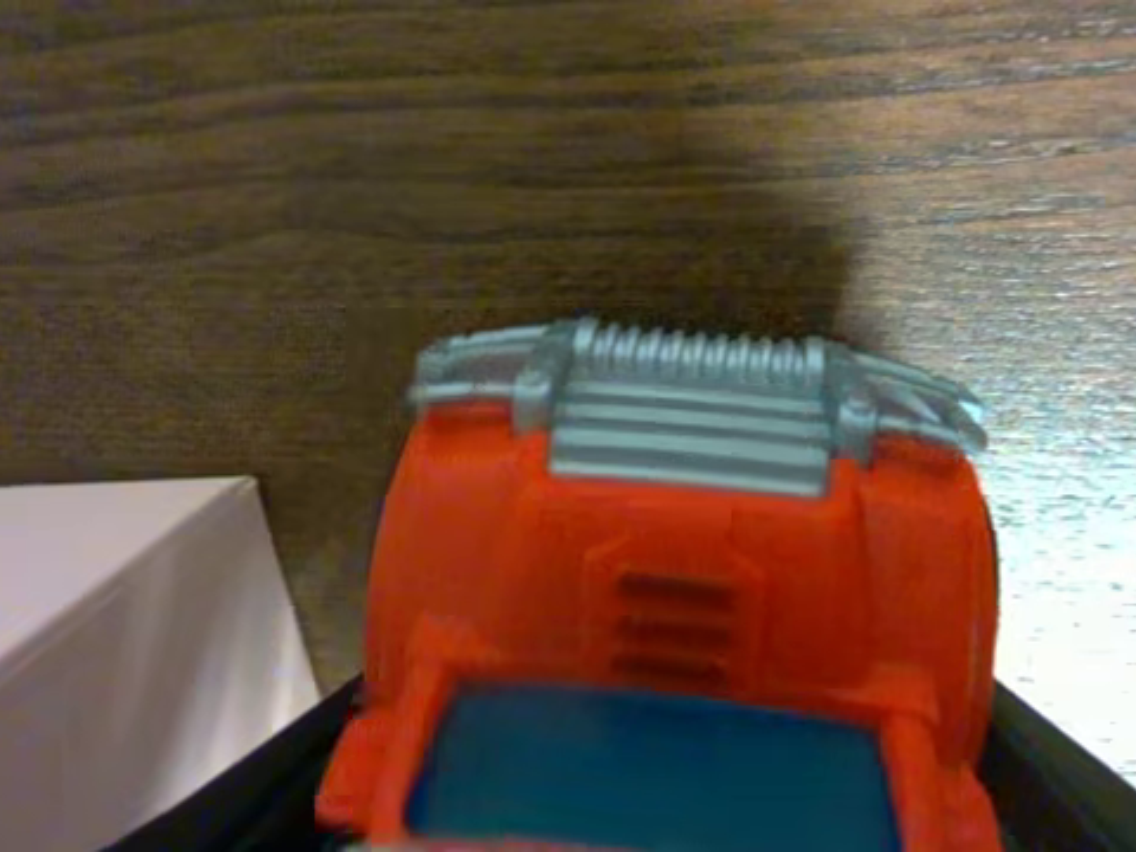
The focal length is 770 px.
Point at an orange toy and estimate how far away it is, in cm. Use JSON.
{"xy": [663, 533], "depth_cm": 5.8}
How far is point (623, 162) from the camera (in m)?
0.090
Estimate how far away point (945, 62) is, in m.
0.083
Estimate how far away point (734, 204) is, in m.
0.091
